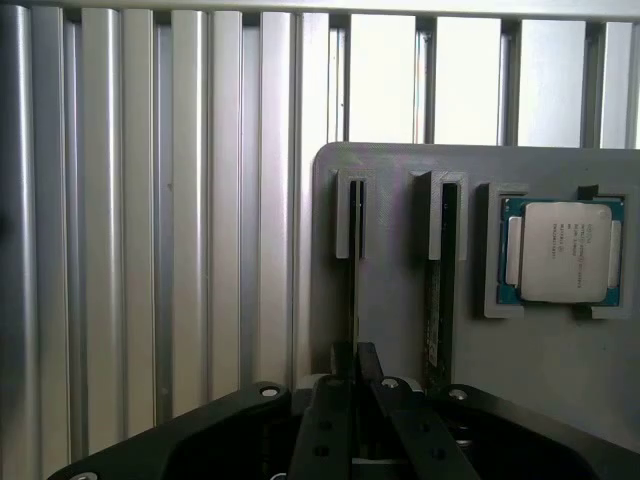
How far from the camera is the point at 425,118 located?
0.590 ft

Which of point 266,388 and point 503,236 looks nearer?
point 266,388

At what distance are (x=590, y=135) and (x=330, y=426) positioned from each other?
0.181 meters

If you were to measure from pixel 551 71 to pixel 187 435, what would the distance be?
20.5 centimetres

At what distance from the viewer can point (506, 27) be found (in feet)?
0.592

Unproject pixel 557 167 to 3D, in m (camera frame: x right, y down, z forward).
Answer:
(0.106, -0.034, 0.173)

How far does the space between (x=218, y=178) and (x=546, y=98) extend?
6.12 inches

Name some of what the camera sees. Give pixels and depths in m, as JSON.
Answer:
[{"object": "grey holder", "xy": [401, 300], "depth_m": 0.174}, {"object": "ram", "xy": [356, 230], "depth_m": 0.155}]

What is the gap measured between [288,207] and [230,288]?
0.150 ft

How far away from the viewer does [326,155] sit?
173mm

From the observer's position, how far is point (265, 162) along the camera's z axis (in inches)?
7.06

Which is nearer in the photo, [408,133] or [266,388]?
[266,388]

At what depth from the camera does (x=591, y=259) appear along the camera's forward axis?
0.527 feet

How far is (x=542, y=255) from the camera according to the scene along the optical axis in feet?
0.525

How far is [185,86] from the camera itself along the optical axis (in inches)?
7.00

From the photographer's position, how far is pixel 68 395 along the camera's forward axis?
181 mm

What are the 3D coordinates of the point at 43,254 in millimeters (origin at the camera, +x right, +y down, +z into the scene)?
(-127, 5, 179)

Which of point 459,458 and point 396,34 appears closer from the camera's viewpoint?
point 459,458
